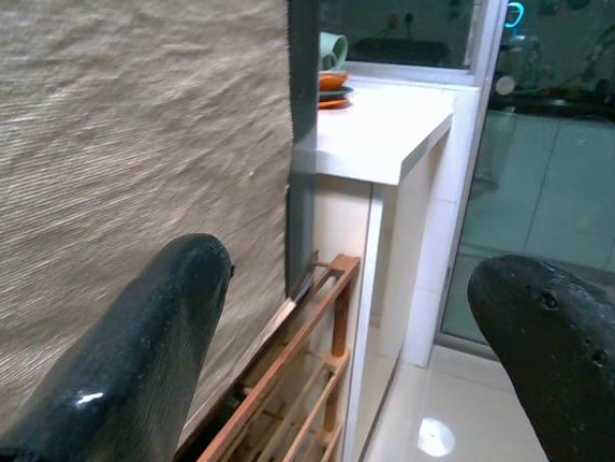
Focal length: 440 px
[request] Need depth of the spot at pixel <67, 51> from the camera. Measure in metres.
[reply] Maybe 0.192 metres.
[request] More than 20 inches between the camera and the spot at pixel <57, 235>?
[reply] nope
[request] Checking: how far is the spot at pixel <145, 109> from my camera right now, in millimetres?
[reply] Around 236 millimetres.
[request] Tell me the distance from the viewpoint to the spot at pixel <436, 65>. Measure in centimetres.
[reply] Roughly 93.7 centimetres from the viewpoint.
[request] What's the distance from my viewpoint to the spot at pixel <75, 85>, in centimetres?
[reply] That's 19.8 centimetres.
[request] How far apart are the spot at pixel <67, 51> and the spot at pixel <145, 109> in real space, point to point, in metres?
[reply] roughly 0.049 metres
